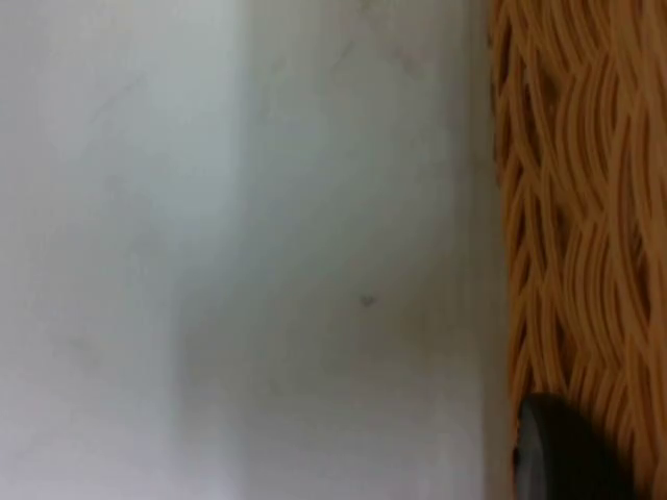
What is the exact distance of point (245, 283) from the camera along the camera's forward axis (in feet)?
0.46

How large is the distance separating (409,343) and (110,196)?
7.5 centimetres

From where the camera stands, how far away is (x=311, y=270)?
14.5cm

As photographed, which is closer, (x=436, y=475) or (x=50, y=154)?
(x=50, y=154)

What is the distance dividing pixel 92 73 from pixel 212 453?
0.08m

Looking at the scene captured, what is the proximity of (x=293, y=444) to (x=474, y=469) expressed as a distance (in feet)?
0.16

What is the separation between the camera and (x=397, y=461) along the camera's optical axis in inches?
6.03

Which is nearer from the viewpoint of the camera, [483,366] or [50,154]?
[50,154]

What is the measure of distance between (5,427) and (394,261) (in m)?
0.09

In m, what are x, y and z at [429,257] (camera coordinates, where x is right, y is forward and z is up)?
(0.022, 0.154, 0.001)

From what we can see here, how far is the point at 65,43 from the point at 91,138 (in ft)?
0.06

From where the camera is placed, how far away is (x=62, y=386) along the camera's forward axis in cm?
12.6

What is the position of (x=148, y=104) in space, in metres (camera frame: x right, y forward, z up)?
(-0.038, 0.131, 0.032)

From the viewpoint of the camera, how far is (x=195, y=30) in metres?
0.13

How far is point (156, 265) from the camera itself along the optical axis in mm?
132

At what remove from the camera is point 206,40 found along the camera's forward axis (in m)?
0.14

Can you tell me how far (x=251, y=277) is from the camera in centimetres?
14.0

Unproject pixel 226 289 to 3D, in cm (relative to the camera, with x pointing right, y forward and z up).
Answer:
(-2.4, 13.8, -0.6)

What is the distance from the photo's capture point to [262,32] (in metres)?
0.14
